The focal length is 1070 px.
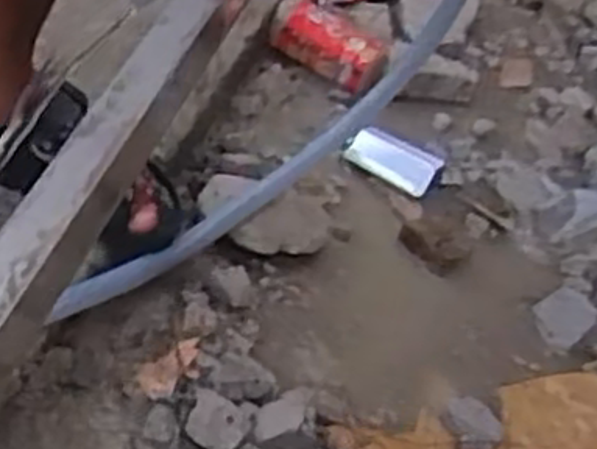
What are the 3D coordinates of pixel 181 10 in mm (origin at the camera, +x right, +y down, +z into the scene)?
(-70, -126, 642)

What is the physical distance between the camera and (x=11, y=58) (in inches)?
32.03

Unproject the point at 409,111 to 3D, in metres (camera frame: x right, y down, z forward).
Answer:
(0.119, -0.123, 1.233)

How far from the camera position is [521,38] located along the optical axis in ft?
4.597

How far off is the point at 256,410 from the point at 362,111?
0.310m

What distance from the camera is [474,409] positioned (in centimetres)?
90.8

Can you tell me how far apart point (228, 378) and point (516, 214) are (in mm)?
422

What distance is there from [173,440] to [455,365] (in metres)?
0.290

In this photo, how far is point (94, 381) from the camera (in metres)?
0.793

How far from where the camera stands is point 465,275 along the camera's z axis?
104.6cm

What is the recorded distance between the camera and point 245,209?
3.105 feet

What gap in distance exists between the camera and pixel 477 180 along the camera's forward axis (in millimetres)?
1150

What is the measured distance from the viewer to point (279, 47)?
119.1 centimetres

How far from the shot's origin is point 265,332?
0.900 metres

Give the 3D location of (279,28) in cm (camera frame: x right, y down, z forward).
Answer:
(-2.3, -21.1, 119.8)
